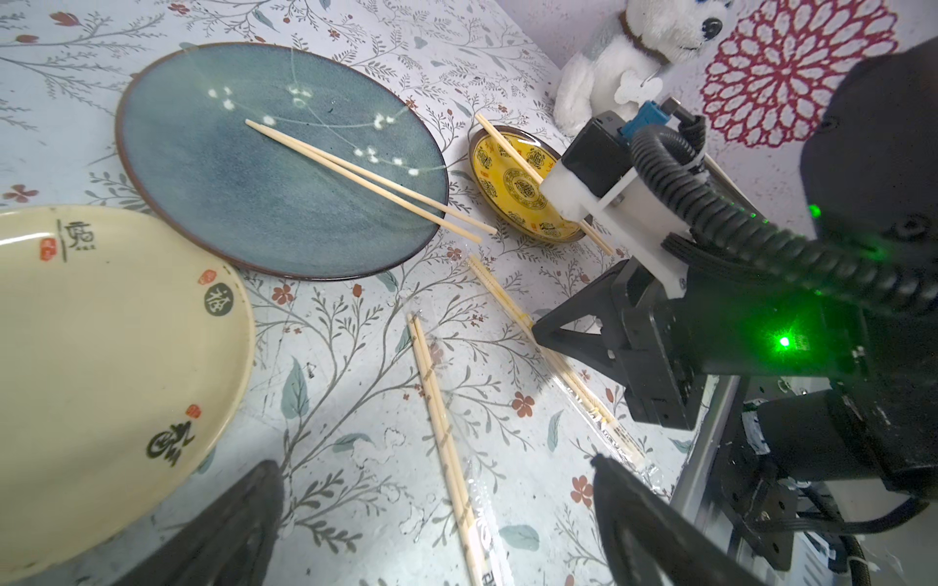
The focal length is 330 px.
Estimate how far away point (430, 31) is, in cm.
46.2
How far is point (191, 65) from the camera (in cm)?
22.1
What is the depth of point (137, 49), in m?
0.242
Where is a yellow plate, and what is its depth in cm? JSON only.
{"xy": [128, 318], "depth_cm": 16.0}
